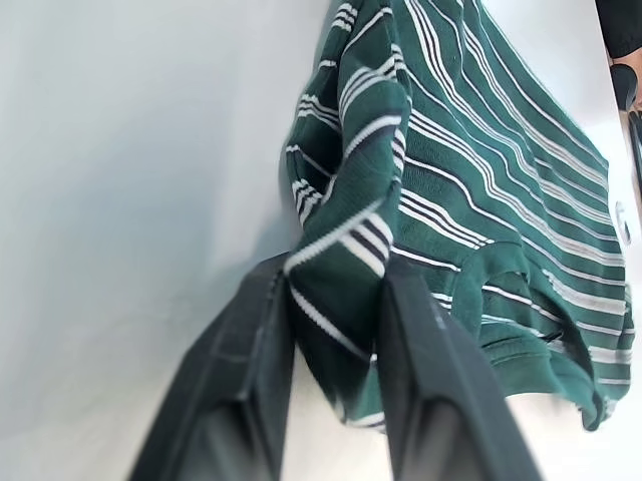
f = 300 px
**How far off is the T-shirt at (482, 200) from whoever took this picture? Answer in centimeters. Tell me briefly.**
Its depth is about 16.2 centimeters.

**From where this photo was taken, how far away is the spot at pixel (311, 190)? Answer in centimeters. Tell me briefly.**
Close to 11.1 centimeters.

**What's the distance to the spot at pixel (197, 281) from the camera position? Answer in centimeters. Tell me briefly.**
It's roughly 8.9 centimeters from the lens.

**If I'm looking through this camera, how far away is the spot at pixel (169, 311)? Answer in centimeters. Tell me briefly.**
The camera is 8.6 centimeters from the spot at pixel (169, 311).

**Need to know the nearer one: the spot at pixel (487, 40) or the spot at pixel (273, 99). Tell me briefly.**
The spot at pixel (273, 99) is closer to the camera.

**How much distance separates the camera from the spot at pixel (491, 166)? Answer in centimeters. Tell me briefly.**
Looks like 18.0 centimeters.

